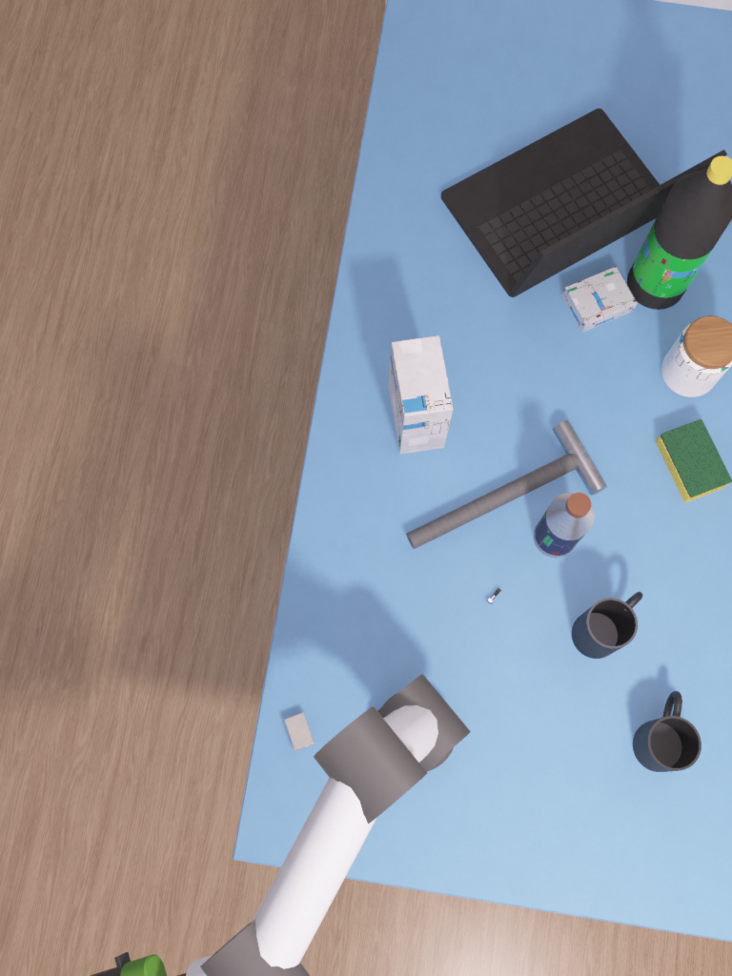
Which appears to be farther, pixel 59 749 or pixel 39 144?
pixel 39 144

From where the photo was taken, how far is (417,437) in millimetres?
1482

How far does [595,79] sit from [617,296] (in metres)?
0.397

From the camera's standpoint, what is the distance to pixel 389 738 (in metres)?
1.110

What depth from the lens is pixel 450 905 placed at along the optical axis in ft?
6.415

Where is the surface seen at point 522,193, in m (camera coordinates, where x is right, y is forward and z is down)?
(0.241, 1.647, -0.453)

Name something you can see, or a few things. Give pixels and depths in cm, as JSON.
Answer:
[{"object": "laptop", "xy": [558, 201], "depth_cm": 164.2}, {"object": "sponge", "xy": [693, 460], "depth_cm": 150.6}]

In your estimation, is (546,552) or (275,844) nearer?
(275,844)

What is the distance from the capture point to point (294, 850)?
1.106 meters

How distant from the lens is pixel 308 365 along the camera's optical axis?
7.372 feet

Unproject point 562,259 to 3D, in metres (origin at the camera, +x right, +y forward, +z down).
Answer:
(0.281, 1.532, -0.326)

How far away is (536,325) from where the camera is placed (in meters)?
1.599

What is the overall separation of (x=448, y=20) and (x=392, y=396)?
2.217 ft

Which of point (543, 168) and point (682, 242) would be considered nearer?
point (682, 242)

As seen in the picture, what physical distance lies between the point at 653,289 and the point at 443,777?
2.471ft

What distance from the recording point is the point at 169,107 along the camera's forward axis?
7.935 ft

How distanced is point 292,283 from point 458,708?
1164 mm

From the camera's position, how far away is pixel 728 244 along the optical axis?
1.638 metres
